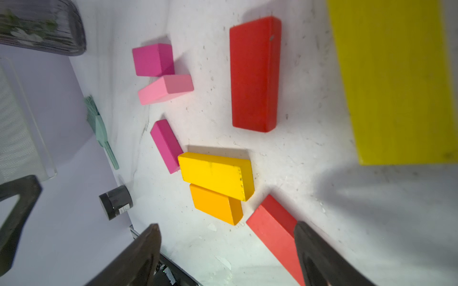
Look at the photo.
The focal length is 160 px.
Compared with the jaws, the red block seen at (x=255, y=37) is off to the right.
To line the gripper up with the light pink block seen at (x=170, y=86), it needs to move 5 cm left.
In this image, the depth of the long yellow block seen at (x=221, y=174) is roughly 14 cm.
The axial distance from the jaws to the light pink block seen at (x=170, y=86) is 8 cm.
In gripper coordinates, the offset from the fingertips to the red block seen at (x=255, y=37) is 2 cm right, 10 cm up and 4 cm forward.
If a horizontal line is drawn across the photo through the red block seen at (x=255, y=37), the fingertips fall below it.
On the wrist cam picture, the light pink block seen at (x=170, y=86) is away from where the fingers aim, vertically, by 6 cm up.
